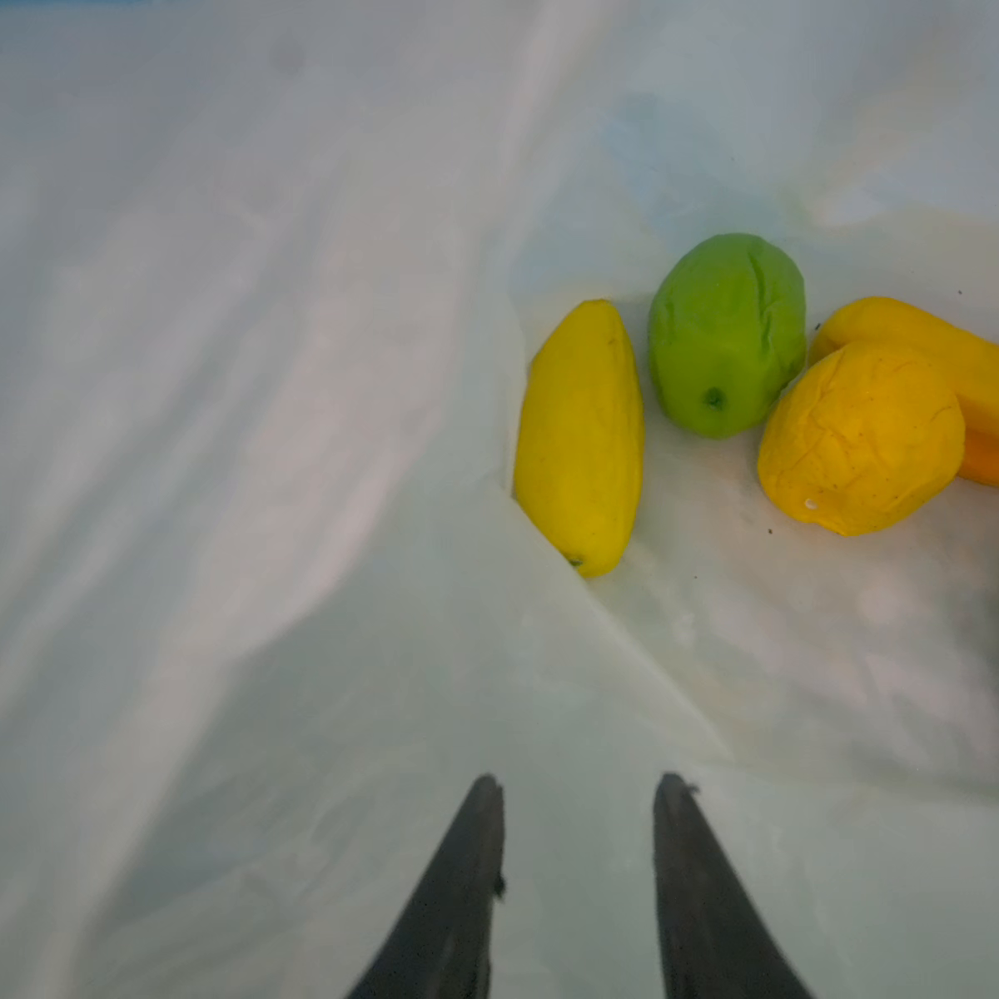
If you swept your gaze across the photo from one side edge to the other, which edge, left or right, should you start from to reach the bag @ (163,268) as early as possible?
left

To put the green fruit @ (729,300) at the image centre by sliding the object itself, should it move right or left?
left

